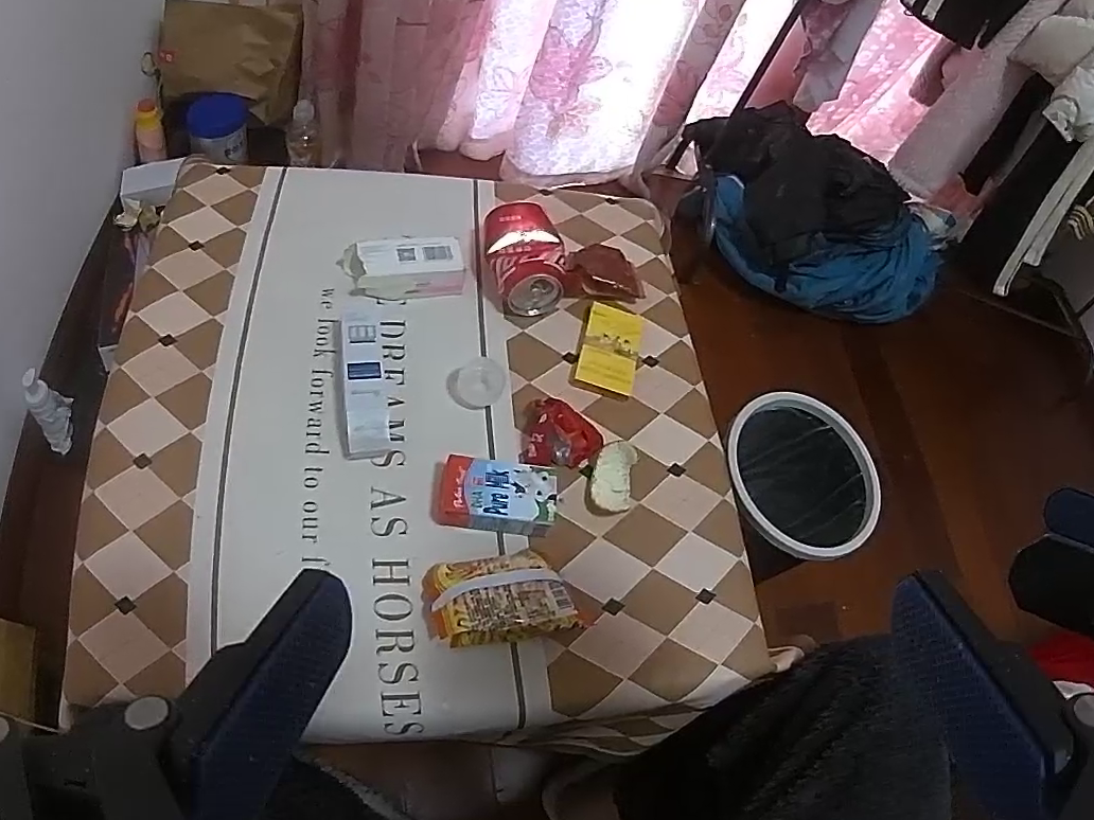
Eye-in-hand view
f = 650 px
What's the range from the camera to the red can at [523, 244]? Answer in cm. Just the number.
59.6
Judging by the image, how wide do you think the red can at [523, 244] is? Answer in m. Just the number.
0.073
